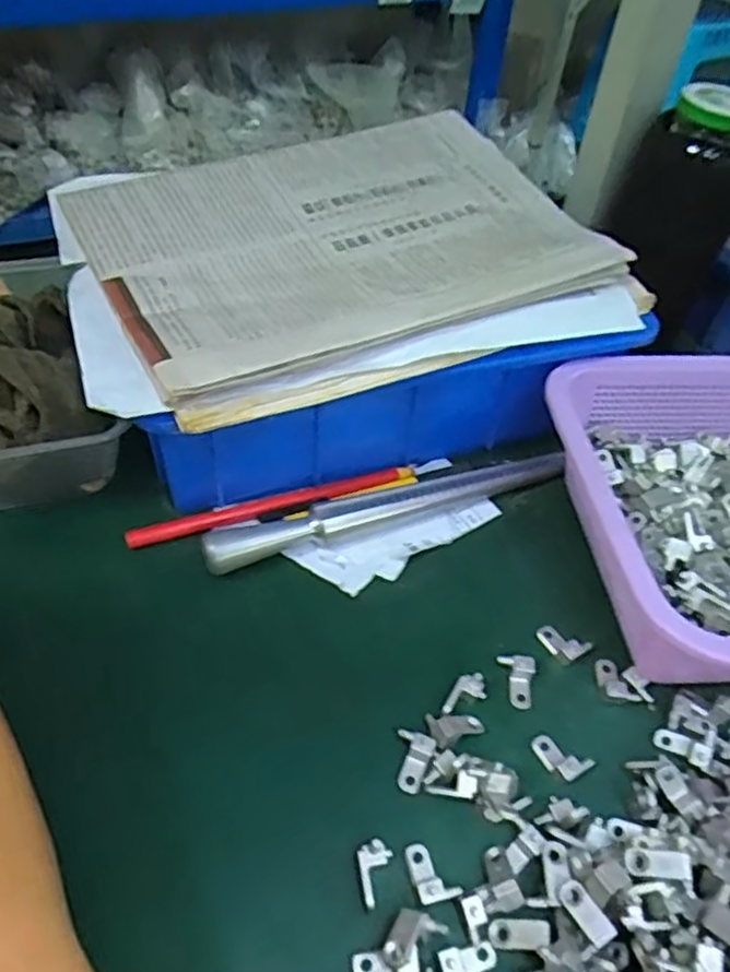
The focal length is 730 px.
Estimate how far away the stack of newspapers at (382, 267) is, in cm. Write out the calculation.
Edges: (136, 353), (631, 252)
Physical span ≈ 28.5 cm
Span in the image = √((631 − 136)² + (353 − 252)²) = 505 px
Distance from the camera = focal length × physical span / span in the image = 730 × 28.5 / 505 = 41.2 cm
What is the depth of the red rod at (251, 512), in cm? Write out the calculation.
Edges: (123, 541), (415, 472)
Physical span ≈ 16.6 cm
Span in the image = √((415 − 123)² + (541 − 472)²) = 300 px
Distance from the camera = focal length × physical span / span in the image = 730 × 16.6 / 300 = 40.4 cm
